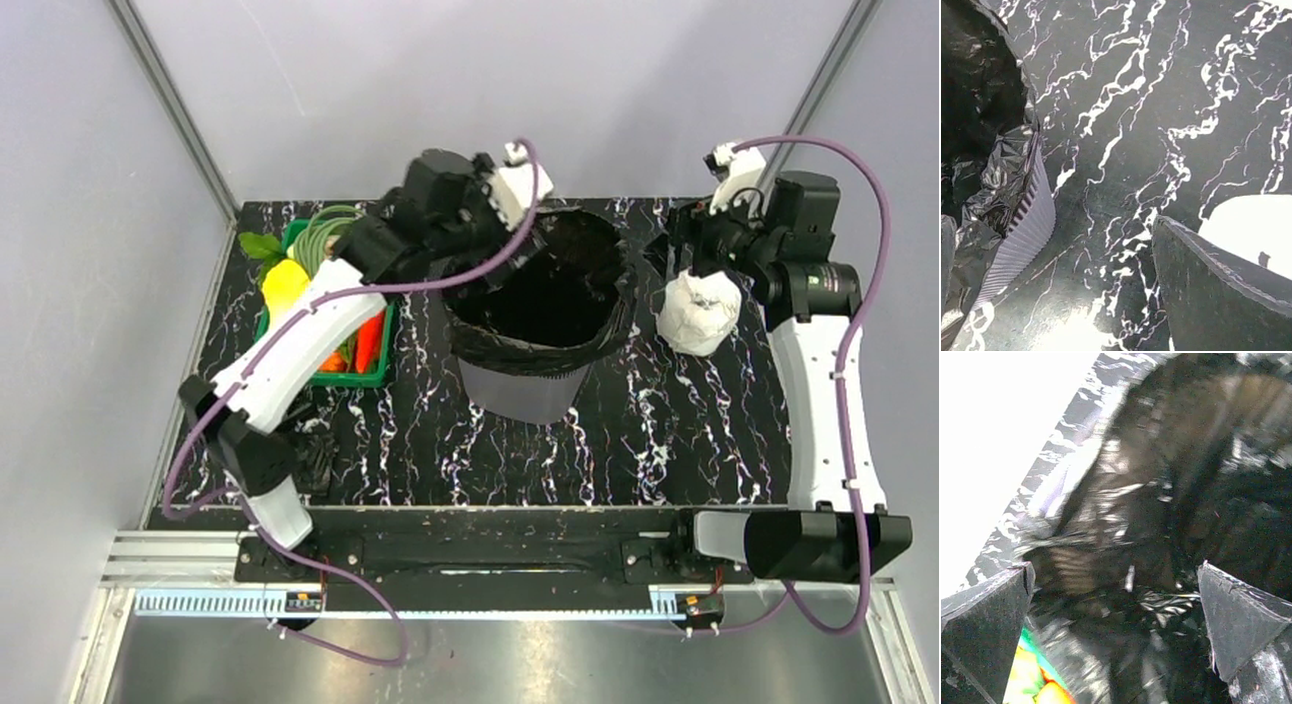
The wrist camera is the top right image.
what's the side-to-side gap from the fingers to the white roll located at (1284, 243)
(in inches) 8.1 in right
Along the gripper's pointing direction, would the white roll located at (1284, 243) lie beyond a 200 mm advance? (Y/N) N
